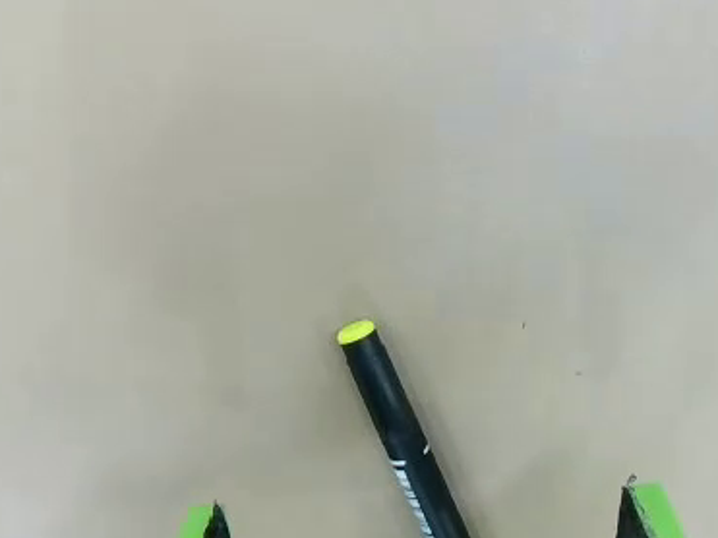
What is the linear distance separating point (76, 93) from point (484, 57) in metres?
0.098

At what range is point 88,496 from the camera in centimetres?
17.9

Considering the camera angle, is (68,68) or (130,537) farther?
(130,537)

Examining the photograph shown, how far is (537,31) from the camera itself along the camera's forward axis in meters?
0.152

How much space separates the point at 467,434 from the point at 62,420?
108 mm

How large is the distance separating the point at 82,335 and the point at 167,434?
3.4 centimetres

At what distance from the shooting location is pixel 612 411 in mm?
168

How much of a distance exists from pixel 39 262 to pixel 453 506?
0.123 m

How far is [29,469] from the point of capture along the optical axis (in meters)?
0.179

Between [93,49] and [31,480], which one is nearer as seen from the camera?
[93,49]

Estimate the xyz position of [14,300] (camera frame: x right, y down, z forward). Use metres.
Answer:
(-0.091, 0.008, 0.170)

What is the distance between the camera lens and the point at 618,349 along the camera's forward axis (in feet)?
0.541

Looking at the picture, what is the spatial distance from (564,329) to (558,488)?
0.044m

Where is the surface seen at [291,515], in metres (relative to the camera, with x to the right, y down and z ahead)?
(-0.018, 0.065, 0.177)

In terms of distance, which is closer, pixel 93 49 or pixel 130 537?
pixel 93 49

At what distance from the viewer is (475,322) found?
165mm

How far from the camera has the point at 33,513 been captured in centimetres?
18.2

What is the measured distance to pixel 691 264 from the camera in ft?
0.525

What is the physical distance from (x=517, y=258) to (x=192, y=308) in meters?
0.079

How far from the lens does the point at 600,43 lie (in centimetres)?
15.1

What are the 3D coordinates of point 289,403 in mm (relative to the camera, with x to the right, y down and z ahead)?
(-17, 33, 171)
